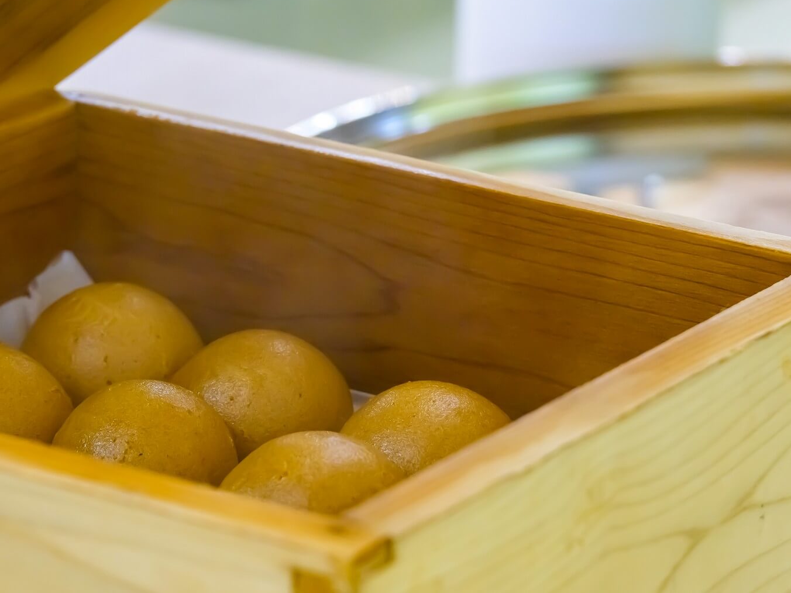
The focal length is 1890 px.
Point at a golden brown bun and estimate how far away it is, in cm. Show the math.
Position in the image: (268, 386)
Endpoints: (179, 369), (350, 402)
Apparent size = √((350 − 179)² + (402 − 369)²) = 174 px
Real size ≈ 5.6 cm
Depth = focal length × real size / apparent size = 1890 × 5.6 / 174 = 60.8 cm
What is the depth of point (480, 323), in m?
0.627
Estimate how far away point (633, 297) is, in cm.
59.1
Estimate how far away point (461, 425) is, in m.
0.575
